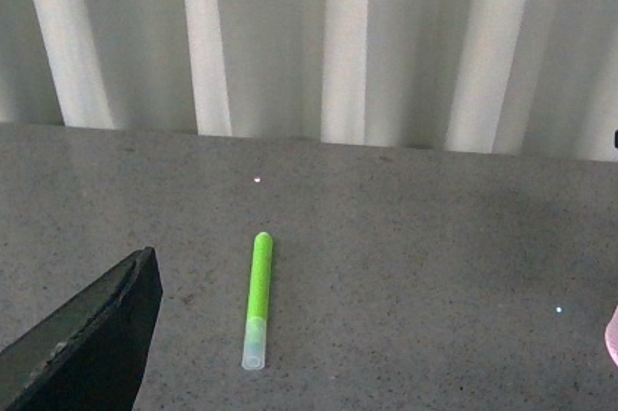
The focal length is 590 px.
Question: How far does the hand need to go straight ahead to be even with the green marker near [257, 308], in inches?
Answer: 9.9

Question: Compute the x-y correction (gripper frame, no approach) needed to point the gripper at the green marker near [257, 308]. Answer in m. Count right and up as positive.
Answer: (-0.069, -0.258)

